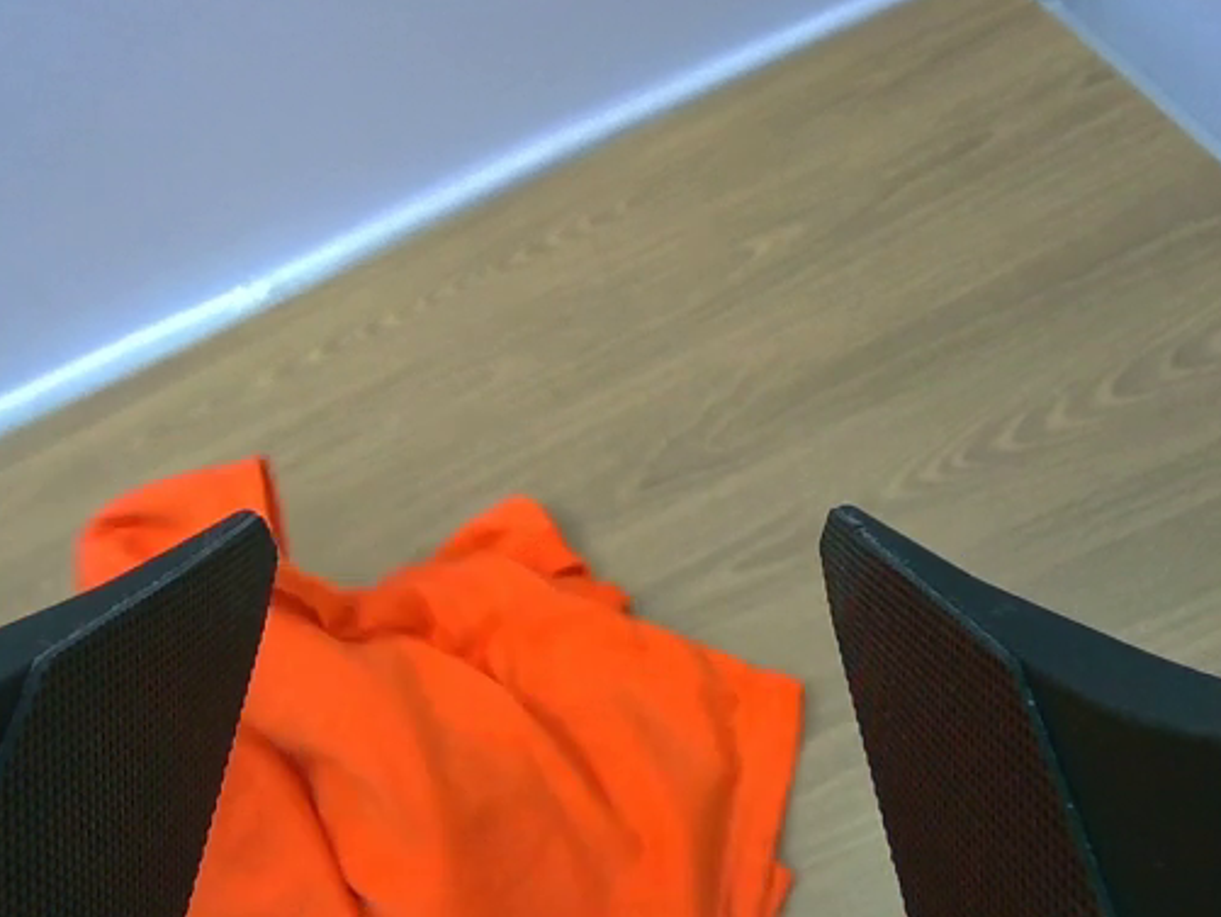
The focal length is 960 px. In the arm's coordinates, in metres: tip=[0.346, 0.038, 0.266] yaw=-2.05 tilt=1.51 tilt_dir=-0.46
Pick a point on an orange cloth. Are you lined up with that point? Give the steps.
Orange cloth: at (499, 784)
Going straight down, the gripper lands at: (804, 855)
Gap right in the image ≈ -0.116 m
Gap up in the image ≈ 0.033 m
Image right, in the arm's axes = (cos(yaw), sin(yaw)) = (cos(-2.05), sin(-2.05)) = (-0.461, -0.887)
Image up, in the arm's axes = (-sin(yaw), cos(yaw)) = (0.887, -0.461)
Move = gap right · image right + gap up · image up = -0.116 · (-0.461, -0.887) + 0.033 · (0.887, -0.461) = (0.083, 0.088) m
New position = tip + move = (0.346, 0.038) + (0.083, 0.088) = (0.429, 0.126) m
Length of the move = √(0.083² + 0.088²) = 0.121 m
Lined up (within 0.02 m)? 0.121 ≥ 0.02, so no
